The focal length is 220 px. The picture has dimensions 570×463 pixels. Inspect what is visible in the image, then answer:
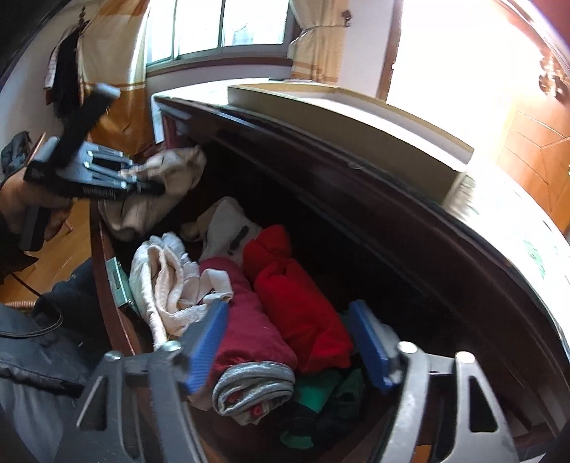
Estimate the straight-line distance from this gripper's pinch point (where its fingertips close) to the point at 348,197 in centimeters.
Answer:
7.8

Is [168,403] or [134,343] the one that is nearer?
[168,403]

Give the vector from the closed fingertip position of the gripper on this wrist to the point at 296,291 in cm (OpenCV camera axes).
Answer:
(0.6, 0.7, 7.5)

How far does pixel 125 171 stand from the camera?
0.652ft

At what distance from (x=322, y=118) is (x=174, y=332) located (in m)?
0.217

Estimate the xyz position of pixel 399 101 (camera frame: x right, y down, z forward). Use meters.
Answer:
(0.650, -0.835, 0.949)

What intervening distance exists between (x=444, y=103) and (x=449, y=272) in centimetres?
136.3

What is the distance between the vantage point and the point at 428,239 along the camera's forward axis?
0.102 m

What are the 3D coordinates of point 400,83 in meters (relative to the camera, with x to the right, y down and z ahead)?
(0.644, -0.927, 0.871)

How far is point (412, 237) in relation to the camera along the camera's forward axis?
0.110m

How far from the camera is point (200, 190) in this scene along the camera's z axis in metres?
0.358

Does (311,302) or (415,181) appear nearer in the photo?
(415,181)

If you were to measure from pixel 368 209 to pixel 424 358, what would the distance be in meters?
0.093

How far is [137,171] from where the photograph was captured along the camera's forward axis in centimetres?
19.7

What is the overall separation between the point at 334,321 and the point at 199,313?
0.390 ft

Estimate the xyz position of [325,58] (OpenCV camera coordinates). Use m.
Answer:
(0.200, -0.993, 0.836)

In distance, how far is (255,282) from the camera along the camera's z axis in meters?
0.231

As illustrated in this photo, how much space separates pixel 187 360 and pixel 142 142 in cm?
223.3

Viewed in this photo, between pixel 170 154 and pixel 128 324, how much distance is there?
7.64 inches

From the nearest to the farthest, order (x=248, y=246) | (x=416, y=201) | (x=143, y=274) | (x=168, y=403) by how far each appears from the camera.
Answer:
(x=168, y=403) → (x=416, y=201) → (x=143, y=274) → (x=248, y=246)

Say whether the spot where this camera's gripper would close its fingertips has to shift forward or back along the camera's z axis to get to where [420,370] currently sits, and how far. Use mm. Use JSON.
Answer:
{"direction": "back", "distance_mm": 75}

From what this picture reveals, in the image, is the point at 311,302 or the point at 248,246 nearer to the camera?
the point at 311,302

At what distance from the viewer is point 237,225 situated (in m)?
0.293

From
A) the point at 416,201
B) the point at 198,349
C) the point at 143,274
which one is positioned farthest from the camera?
the point at 143,274

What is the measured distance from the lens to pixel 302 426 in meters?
0.142

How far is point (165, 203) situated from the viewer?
9.20 inches

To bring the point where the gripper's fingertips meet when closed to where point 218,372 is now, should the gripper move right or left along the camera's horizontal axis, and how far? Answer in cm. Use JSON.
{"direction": "left", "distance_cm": 5.4}
